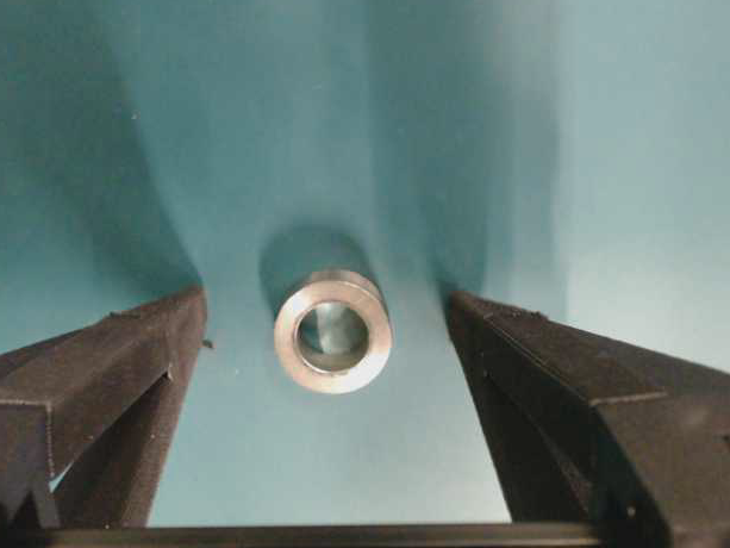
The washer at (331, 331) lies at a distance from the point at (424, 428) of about 1.2 in.
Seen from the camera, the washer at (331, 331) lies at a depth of 6.4 in.
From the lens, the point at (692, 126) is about 6.0 in away.
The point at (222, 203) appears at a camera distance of 6.1 in.
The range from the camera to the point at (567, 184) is 6.1 in.
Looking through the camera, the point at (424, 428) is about 6.6 in away.
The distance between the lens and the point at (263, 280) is 6.3 in.
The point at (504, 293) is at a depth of 6.3 in.
